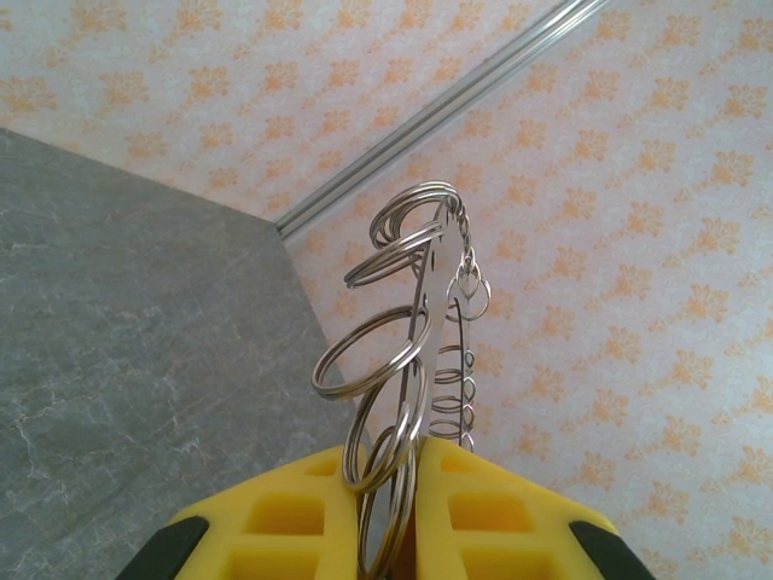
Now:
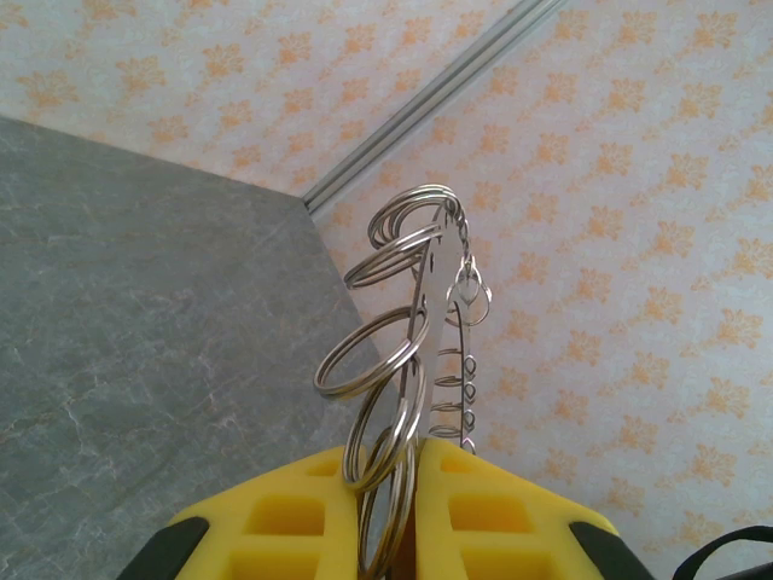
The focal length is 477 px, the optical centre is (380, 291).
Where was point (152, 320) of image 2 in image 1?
[117, 337]
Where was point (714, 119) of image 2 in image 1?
[669, 173]
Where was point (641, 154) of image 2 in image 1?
[604, 200]
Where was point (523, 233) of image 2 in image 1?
[492, 269]
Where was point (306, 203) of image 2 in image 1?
[278, 229]
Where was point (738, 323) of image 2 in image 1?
[691, 364]
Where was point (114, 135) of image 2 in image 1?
[89, 147]
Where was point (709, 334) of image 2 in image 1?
[665, 373]
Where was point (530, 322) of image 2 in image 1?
[497, 356]
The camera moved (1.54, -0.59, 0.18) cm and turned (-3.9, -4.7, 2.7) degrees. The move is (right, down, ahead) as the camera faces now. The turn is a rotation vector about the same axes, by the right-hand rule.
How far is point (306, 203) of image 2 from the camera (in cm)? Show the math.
Same point in image 1: (278, 229)
Lens distortion: small
Corrected for the turn = (278, 229) rotated by (3.9, 4.7, -2.7) degrees = (314, 201)
Shift in x = 314 - 306 = 8 px, too small to triangulate
Depth ≈ 93.1 cm
